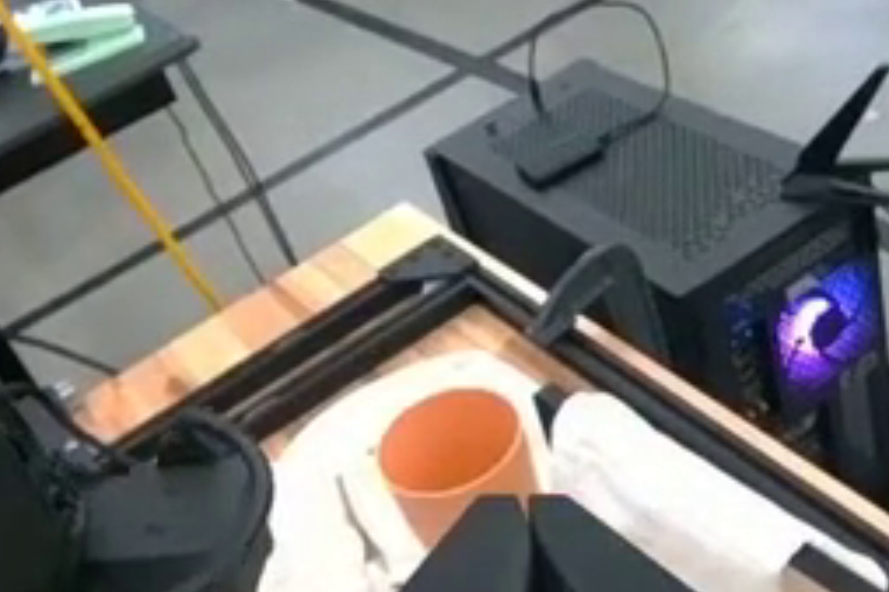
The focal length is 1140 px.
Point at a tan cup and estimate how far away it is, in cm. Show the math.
Pixel: (456, 453)
Edge pixels: (394, 490), (519, 425)
Size in pixels = sqrt((519 - 394)**2 + (490 - 425)**2) = 141 px
Physical size ~ 7.3 cm
Distance from the camera = focal length * physical size / size in pixels = 1140 * 7.3 / 141 = 59.0 cm
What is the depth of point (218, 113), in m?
3.638
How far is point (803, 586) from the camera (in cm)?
39.9
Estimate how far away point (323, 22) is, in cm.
398.5
